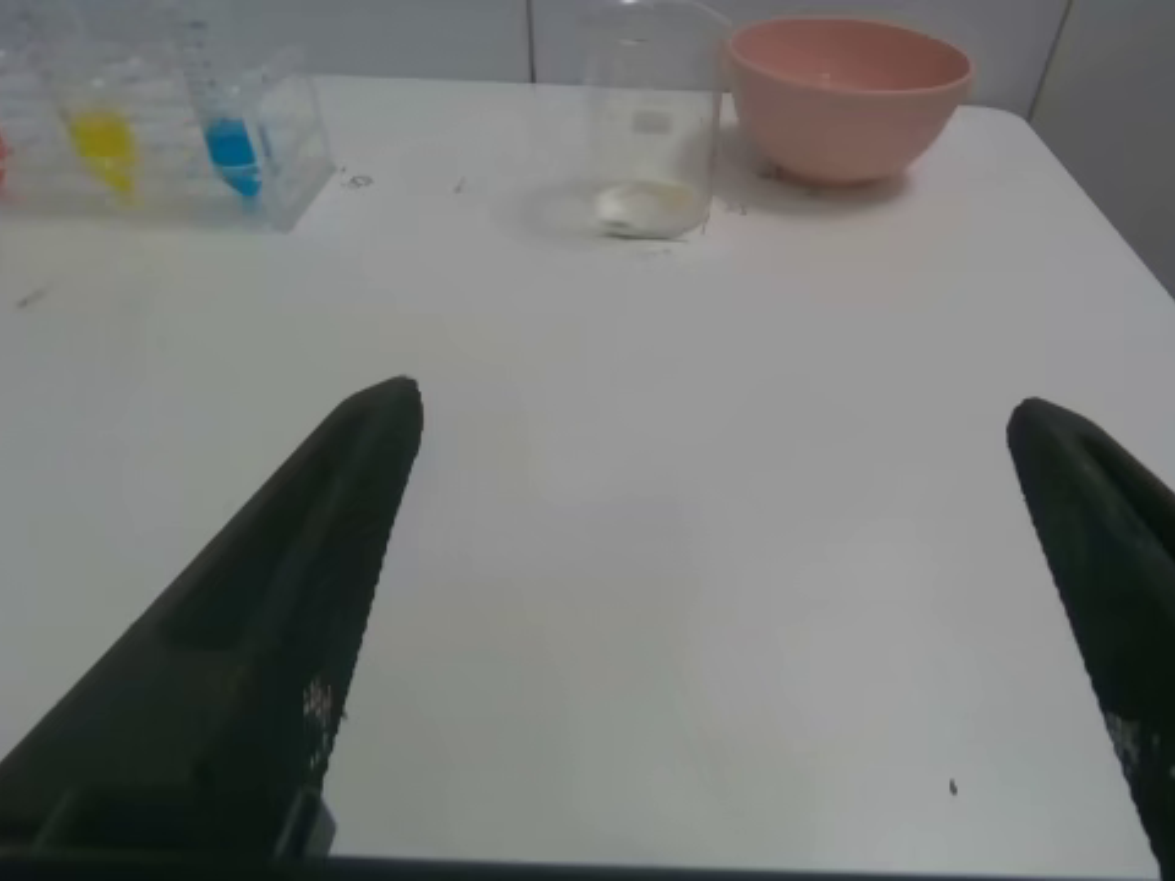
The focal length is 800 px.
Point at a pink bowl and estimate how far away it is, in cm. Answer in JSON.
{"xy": [884, 64], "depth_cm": 53.2}
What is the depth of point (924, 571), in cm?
27.8
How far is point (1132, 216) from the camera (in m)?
0.69
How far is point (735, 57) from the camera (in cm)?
46.2
